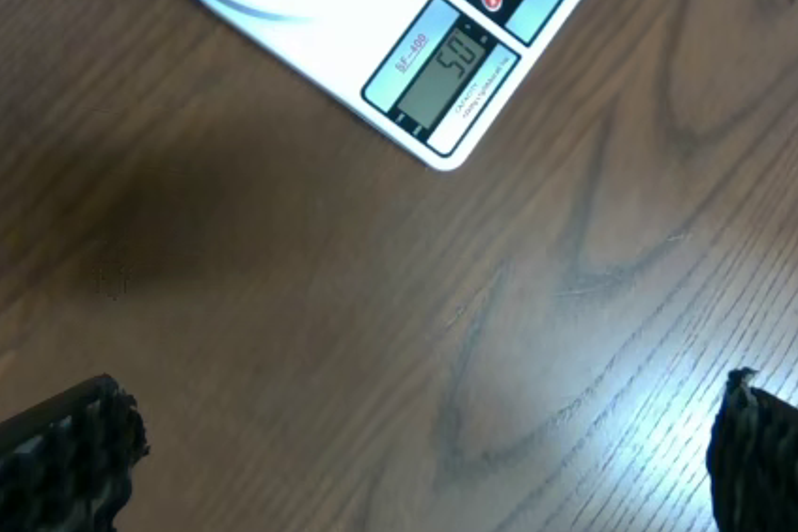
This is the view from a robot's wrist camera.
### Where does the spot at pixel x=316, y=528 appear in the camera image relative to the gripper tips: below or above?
below

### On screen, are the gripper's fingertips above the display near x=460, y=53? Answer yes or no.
no

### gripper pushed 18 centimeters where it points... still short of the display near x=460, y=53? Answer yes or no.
yes

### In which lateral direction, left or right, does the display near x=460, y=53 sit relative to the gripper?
right

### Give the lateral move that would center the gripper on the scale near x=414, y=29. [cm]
left: 0.8 centimeters

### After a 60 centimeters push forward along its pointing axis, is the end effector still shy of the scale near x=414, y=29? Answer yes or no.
no

